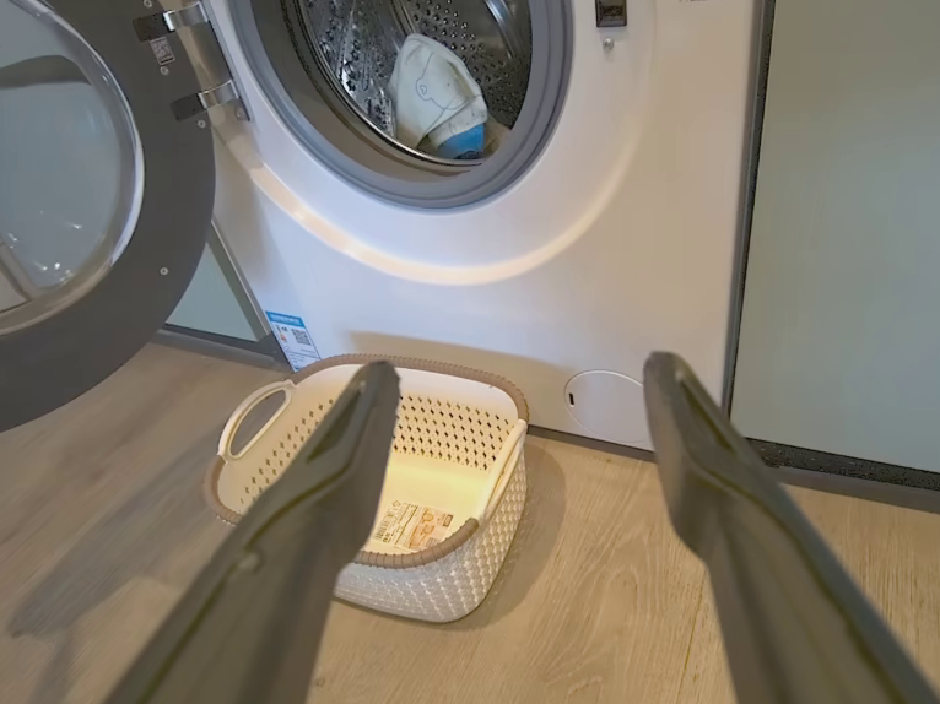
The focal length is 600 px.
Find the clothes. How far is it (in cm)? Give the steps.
Location: (439, 97)
Edge pixels: (390, 91), (485, 102)
Size in pixels = √((485 − 390)² + (102 − 91)²) = 96 px
Real size ≈ 11.2 cm
Distance from the camera = focal length × real size ÷ size in pixels = 600 × 11.2 ÷ 96 = 70.0 cm
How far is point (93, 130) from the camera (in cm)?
50.9
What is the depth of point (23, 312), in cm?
49.5
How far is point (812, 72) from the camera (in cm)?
39.2
